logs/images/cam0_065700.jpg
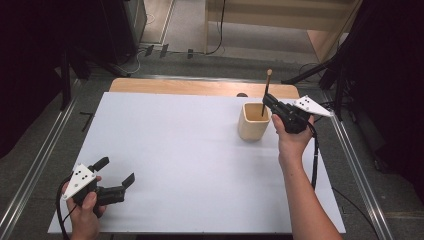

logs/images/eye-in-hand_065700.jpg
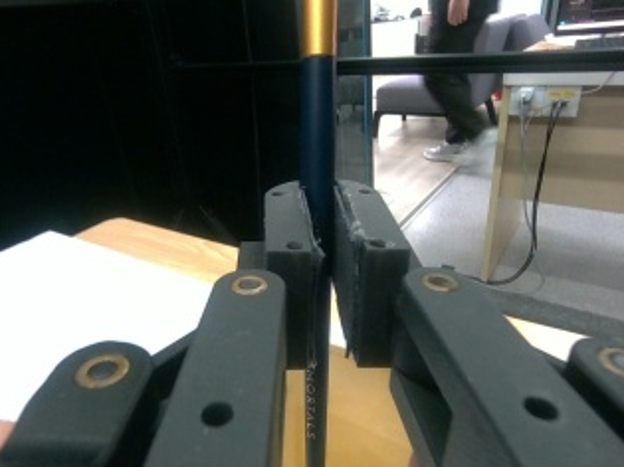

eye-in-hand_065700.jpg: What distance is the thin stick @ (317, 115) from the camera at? The camera is 0.10 m from the thin stick @ (317, 115).
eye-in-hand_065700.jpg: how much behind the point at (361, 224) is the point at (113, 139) Roughly 1.25 m.
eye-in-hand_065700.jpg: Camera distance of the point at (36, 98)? It's 1.10 m away.
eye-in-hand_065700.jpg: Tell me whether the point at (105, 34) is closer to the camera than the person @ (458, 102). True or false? true
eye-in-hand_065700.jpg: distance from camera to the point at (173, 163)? 1.40 m.
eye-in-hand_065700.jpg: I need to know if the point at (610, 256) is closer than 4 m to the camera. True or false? true
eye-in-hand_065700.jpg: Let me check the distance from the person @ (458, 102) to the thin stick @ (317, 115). It comes to 3.36 m.
